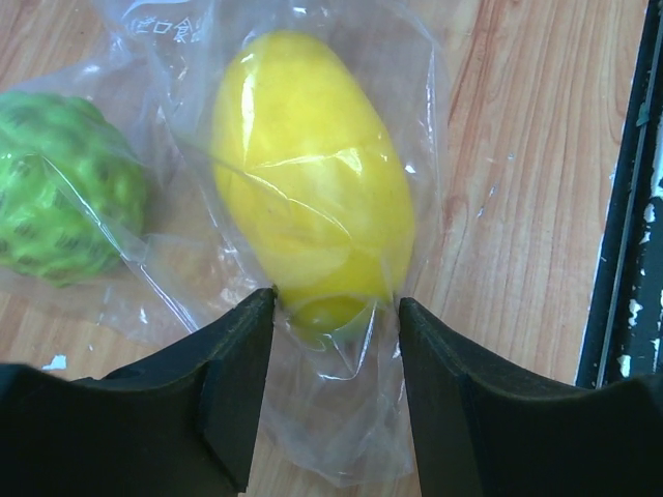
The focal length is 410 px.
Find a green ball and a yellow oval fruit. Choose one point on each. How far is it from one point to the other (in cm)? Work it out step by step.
Green ball: pixel (65, 159), depth ≈ 15.1 cm
Yellow oval fruit: pixel (312, 183), depth ≈ 12.9 cm
Gap in the image plane ≈ 9.6 cm
Depth gap = 15.1 − 12.9 = 2.2 cm
Total distance = √(gap in the image plane² + depth gap²) = √(9.6² + 2.2²) = 9.8 cm
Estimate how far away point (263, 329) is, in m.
0.126
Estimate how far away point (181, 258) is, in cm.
19.6
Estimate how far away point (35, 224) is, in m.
0.148
